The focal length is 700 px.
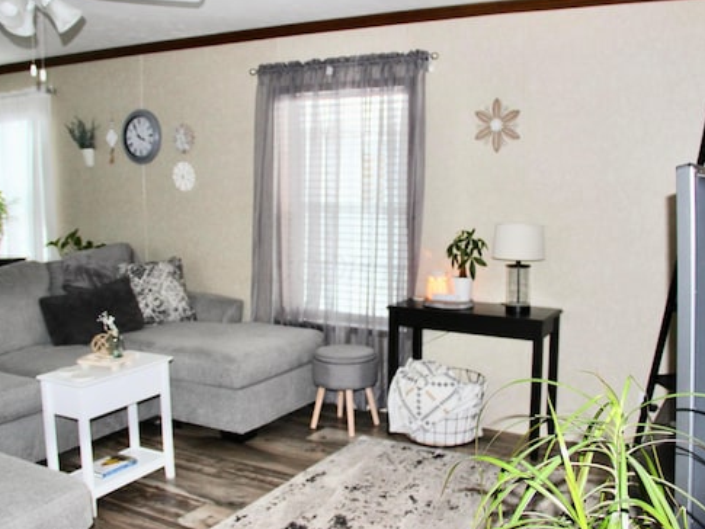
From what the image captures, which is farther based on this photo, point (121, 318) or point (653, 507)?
point (121, 318)

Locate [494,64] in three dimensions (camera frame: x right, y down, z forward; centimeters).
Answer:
(81, -114, 399)

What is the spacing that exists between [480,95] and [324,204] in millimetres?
1196

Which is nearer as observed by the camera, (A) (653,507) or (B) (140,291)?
(A) (653,507)

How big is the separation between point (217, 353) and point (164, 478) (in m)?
0.75

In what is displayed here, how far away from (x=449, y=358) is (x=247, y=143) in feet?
6.65

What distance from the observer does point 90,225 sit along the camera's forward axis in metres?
5.79

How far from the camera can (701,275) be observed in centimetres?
147

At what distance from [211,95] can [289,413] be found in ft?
7.57

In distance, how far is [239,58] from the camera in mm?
4843

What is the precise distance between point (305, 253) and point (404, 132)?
1047mm

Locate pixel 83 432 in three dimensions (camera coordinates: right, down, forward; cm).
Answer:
(-115, 72, 301)

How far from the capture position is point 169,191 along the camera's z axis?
17.4ft

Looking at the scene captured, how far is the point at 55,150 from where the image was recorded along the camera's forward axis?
19.5 ft

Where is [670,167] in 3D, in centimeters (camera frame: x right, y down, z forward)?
(165, -50, 362)

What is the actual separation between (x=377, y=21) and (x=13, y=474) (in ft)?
10.3

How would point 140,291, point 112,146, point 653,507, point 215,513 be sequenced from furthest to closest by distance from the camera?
point 112,146, point 140,291, point 215,513, point 653,507

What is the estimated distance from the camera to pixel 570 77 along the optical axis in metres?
3.79

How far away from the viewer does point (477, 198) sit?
412cm

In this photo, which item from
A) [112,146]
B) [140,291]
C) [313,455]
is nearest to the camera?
[313,455]

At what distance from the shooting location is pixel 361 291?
4475 mm

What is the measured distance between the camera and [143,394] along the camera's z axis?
10.9 ft

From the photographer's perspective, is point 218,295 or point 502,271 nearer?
point 502,271
